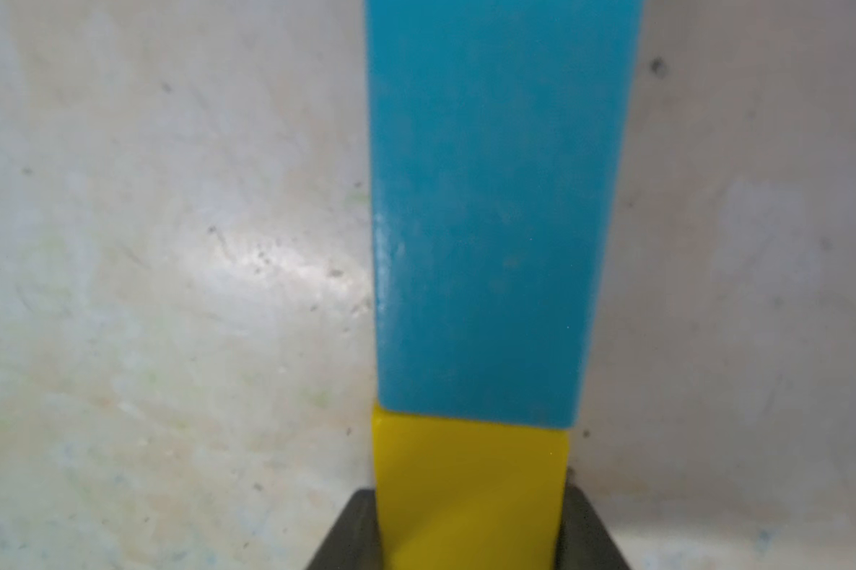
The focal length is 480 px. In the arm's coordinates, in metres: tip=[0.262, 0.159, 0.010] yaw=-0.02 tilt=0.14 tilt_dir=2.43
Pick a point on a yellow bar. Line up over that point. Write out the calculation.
Yellow bar: at (470, 534)
Going straight down, the gripper lands at: (473, 499)
Gap right in the picture ≈ 0.001 m
Gap up in the picture ≈ 0.006 m (as if seen from straight overhead; perspective puts the point's pixel below the landing spot)
Picture right, in the arm's axes = (cos(yaw), sin(yaw)) = (cos(-0.02), sin(-0.02)) = (1.000, -0.020)
Picture up, in the arm's axes = (-sin(yaw), cos(yaw)) = (0.020, 1.000)
Move = gap right * picture right + gap up * picture up = 0.001 * (1.000, -0.020) + 0.006 * (0.020, 1.000) = (0.001, 0.006) m
Target = tip + move = (0.262, 0.159) + (0.001, 0.006) = (0.263, 0.165) m
Distance to move = sqrt(0.001^2 + 0.006^2) = 0.006 m
Lined up before the move (within 0.02 m)? 0.006 < 0.02, so yes
